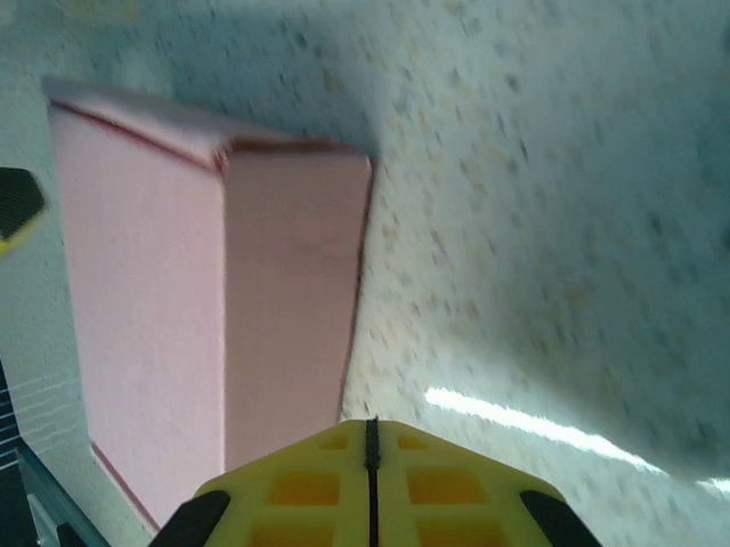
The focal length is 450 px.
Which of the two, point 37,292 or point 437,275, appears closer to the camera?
point 437,275

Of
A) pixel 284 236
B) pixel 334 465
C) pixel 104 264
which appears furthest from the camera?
pixel 104 264

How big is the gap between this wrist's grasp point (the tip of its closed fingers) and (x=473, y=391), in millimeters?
32

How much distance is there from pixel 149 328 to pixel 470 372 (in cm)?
8.9

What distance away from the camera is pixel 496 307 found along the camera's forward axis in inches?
4.03

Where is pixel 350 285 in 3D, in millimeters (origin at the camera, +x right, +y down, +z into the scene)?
(-4, 2, 125)

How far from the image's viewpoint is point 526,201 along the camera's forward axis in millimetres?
93

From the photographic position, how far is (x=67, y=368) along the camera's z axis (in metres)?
0.362

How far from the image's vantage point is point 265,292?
104mm

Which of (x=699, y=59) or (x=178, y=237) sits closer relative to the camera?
(x=699, y=59)

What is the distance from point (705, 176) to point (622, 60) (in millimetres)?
24

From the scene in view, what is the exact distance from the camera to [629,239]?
0.082 m

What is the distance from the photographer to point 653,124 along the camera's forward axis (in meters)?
0.076

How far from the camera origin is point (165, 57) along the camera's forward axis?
17.1 cm

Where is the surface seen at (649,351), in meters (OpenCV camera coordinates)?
(0.054, 0.014, 0.084)

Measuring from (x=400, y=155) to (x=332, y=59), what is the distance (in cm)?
3.4

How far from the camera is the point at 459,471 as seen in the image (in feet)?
0.226

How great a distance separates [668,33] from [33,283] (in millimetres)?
452

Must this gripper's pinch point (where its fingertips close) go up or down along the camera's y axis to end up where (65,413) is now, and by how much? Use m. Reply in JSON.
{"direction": "down", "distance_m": 0.088}

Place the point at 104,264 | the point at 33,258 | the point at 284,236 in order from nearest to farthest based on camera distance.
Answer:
the point at 284,236
the point at 104,264
the point at 33,258

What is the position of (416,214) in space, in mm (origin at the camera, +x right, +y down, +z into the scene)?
(13, -16, 112)

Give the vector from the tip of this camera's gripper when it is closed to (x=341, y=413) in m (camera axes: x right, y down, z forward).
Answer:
(-0.010, 0.010, 0.054)

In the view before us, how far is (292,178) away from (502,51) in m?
0.050

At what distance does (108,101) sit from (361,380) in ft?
0.342

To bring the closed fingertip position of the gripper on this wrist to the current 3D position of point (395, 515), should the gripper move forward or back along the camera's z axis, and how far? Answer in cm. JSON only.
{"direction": "back", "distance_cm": 3.6}

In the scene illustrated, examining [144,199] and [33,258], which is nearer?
[144,199]

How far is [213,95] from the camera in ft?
0.510
